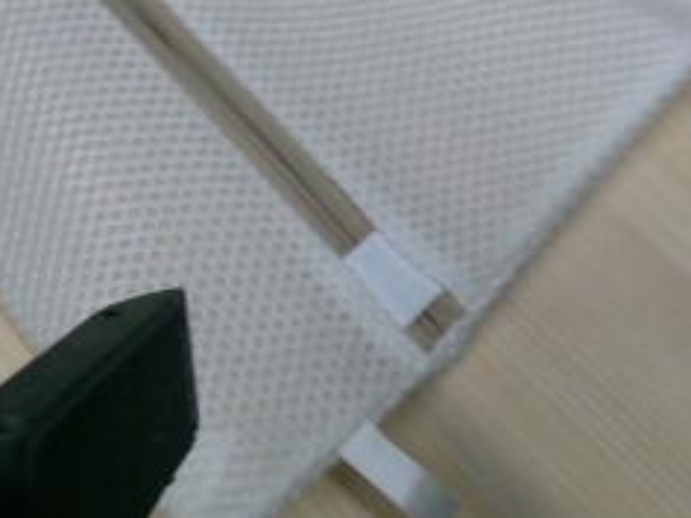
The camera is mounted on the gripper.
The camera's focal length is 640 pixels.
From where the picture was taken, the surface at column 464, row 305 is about 16.6 cm away.
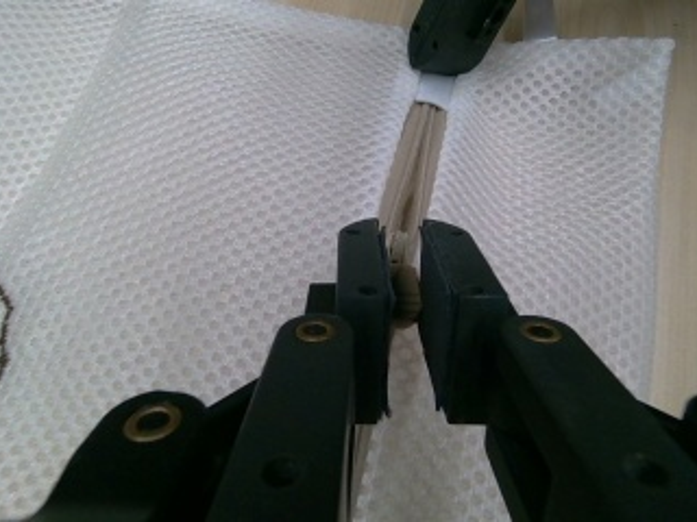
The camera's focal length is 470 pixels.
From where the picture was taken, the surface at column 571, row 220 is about 14.7 cm away.
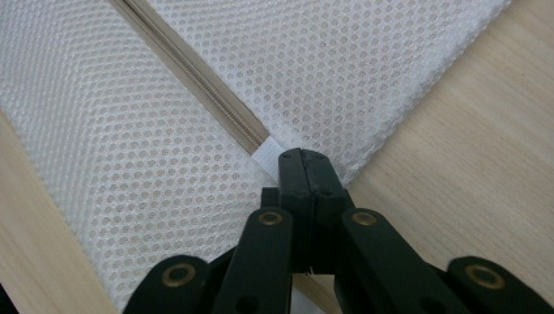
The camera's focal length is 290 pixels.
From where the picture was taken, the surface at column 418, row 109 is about 11.2 cm away.
